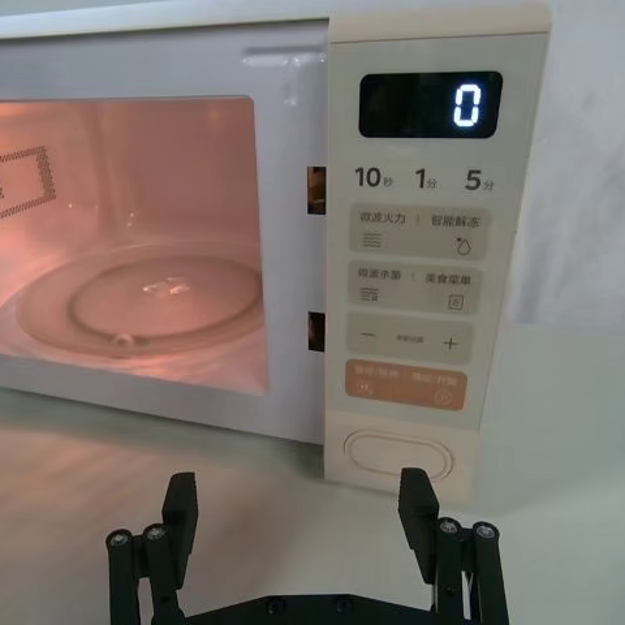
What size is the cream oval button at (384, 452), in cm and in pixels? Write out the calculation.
Real span ≈ 5.7 cm
Edge pixels: (343, 447), (452, 462)
Apparent span = √((452 − 343)² + (462 − 447)²) = 110 px
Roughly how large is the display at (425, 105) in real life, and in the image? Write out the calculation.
Real span ≈ 5.2 cm
Edge pixels: (360, 105), (499, 105)
Apparent span = 499 − 360 = 139 px
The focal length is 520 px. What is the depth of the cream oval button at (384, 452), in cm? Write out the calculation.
Distance = focal length × real span / apparent span = 520 × 5.7 / 110 = 26.9 cm
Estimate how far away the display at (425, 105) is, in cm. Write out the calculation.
Distance = focal length × real span / apparent span = 520 × 5.2 / 139 = 19.5 cm
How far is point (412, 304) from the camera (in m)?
0.236
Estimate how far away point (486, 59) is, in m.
0.187
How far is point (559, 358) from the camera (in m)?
0.435
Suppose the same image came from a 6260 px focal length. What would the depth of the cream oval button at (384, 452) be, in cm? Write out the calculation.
Distance = focal length × real span / apparent span = 6260 × 5.7 / 110 = 324.4 cm
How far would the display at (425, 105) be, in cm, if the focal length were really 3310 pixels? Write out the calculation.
Distance = focal length × real span / apparent span = 3310 × 5.2 / 139 = 123.8 cm
